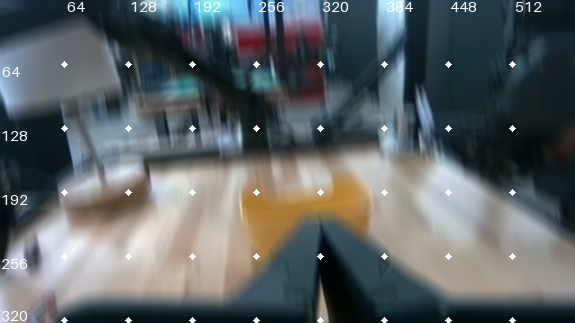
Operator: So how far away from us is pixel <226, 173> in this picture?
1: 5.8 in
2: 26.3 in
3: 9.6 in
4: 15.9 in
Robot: 2
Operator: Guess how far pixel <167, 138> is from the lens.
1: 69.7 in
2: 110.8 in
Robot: 1
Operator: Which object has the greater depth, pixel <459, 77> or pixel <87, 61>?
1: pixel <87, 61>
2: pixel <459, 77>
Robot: 2
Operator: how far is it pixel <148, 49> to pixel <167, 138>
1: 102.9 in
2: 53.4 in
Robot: 2
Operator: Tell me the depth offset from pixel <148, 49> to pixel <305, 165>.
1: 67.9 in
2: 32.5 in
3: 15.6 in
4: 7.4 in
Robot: 4
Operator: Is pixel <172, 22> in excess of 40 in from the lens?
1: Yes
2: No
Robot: 2
